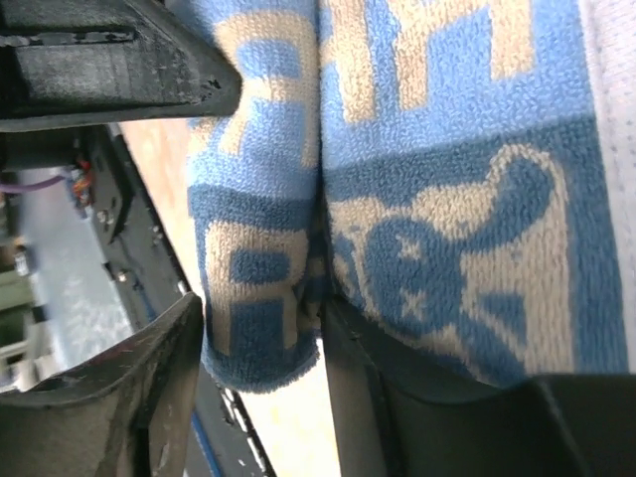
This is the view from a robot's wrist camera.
Relative to my fingers, the towel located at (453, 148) is on my right.
The photo places the towel at a depth of ten centimetres.
